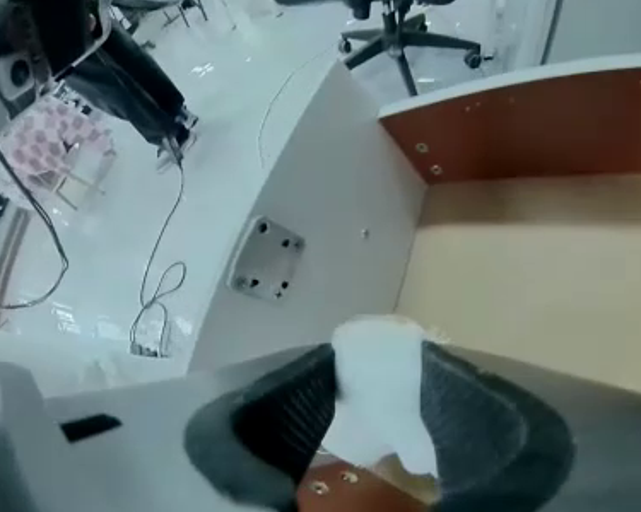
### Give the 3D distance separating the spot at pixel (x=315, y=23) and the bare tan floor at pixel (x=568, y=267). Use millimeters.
That's roughly 1811 millimetres.

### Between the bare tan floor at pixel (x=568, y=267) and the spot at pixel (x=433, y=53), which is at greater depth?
That's the spot at pixel (x=433, y=53).

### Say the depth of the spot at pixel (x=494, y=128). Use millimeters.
Maybe 140 millimetres.

